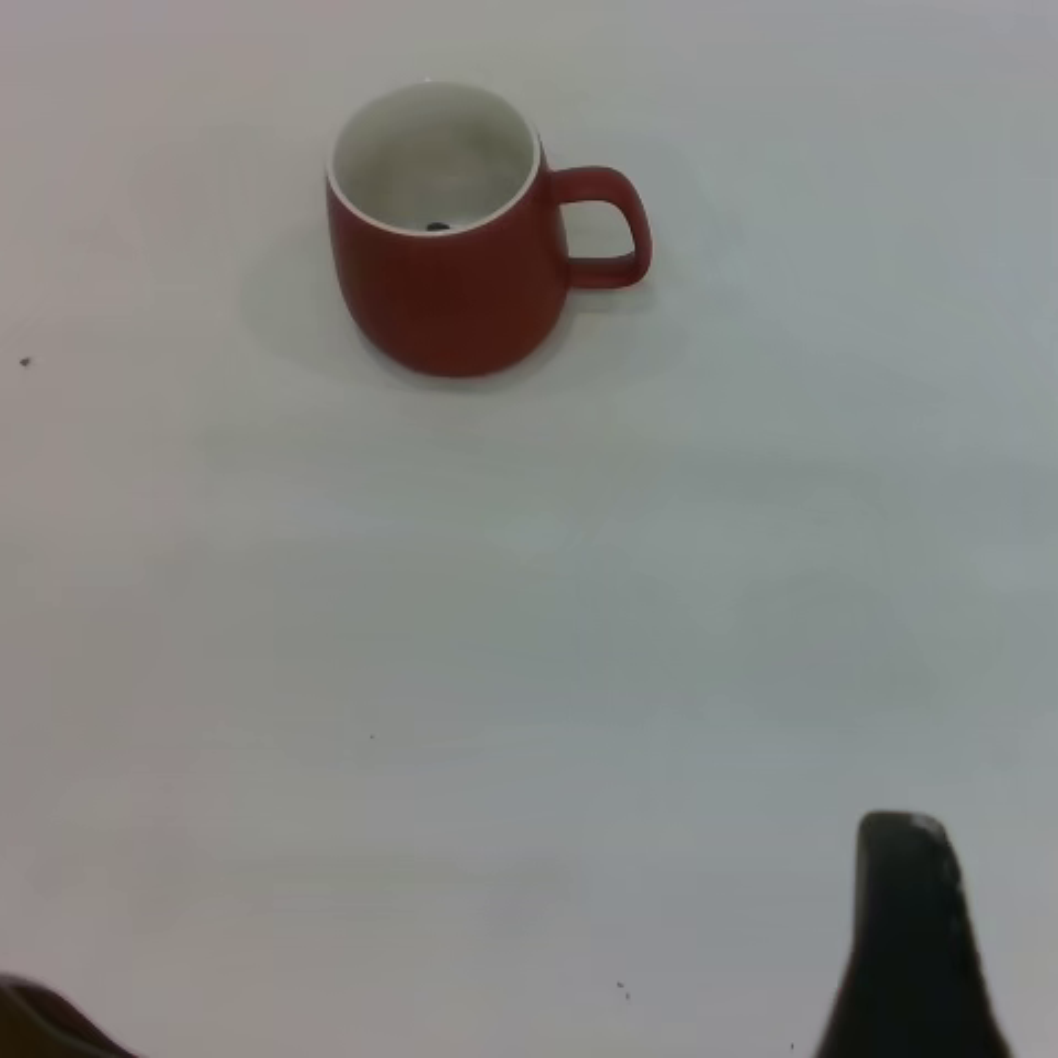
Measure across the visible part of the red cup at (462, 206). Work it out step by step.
True size ≈ 11.0 cm
Opposite edges: (388, 95), (547, 333)
Apparent size = √((547 − 388)² + (333 − 95)²) = 286 px
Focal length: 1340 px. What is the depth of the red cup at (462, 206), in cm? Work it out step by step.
Distance = focal length × true size ÷ apparent size = 1340 × 11.0 ÷ 286 = 51.5 cm
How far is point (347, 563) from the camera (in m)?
0.53
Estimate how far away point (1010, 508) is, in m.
0.54
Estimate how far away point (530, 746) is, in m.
0.49
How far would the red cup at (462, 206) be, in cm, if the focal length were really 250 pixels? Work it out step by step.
Distance = focal length × true size ÷ apparent size = 250 × 11.0 ÷ 286 = 9.6 cm
